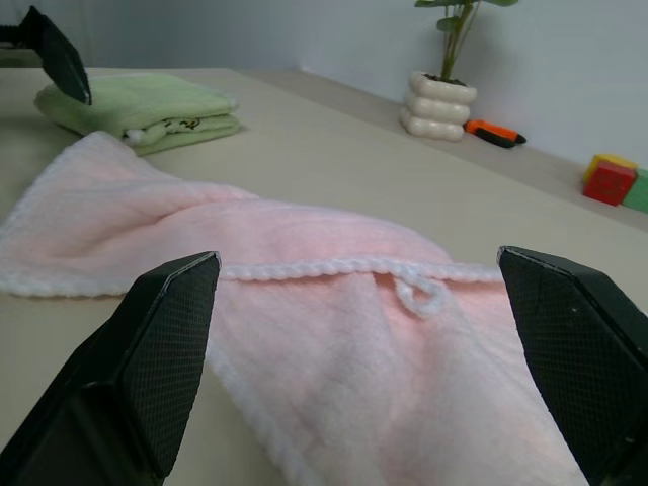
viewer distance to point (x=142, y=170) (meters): 0.283
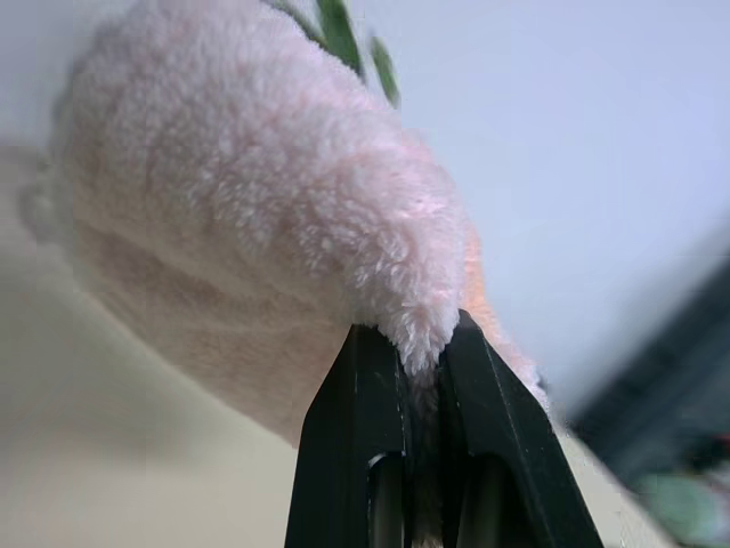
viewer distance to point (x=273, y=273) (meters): 0.079
